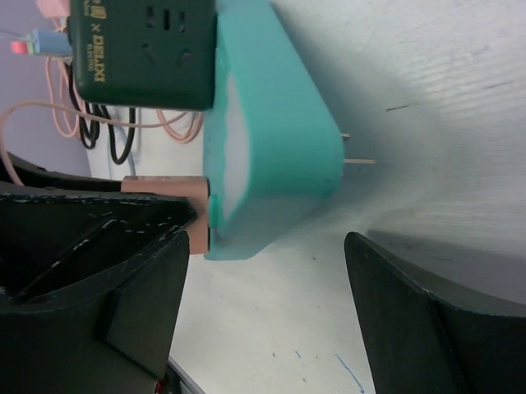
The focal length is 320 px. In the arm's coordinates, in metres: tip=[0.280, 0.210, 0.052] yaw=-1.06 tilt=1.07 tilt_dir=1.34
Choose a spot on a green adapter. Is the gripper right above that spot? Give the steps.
Green adapter: at (145, 52)
Where the gripper would land: (266, 240)
Error right in the image ≈ -0.029 m
Error up in the image ≈ 0.081 m
Image right, in the arm's axes = (cos(yaw), sin(yaw)) = (cos(-1.06), sin(-1.06)) = (0.489, -0.872)
Image up, in the arm's axes = (-sin(yaw), cos(yaw)) = (0.872, 0.489)
Move = error right * image right + error up * image up = -0.029 * (0.489, -0.872) + 0.081 * (0.872, 0.489) = (0.056, 0.065) m
New position = tip + move = (0.280, 0.210) + (0.056, 0.065) = (0.336, 0.275) m
Distance to move = sqrt(0.056^2 + 0.065^2) = 0.086 m
Lined up (within 0.02 m)? 0.086 >= 0.02, so no
